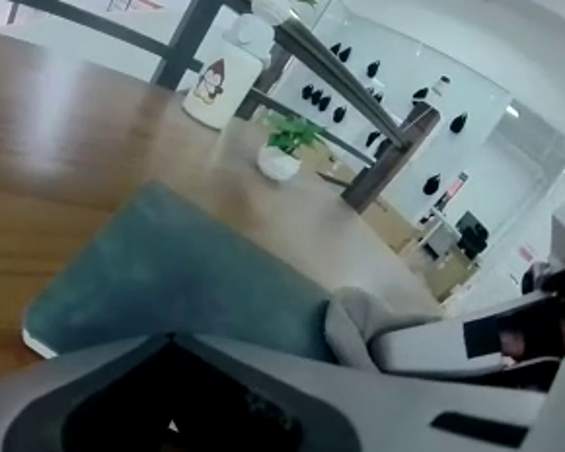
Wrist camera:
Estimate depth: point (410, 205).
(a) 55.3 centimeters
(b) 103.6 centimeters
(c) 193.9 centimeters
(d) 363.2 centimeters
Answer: d
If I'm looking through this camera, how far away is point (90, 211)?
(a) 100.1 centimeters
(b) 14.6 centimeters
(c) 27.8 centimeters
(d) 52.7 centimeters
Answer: b
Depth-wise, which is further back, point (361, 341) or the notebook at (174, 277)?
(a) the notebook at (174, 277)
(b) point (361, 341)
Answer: b
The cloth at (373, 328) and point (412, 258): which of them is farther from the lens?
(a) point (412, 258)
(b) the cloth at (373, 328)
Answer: a
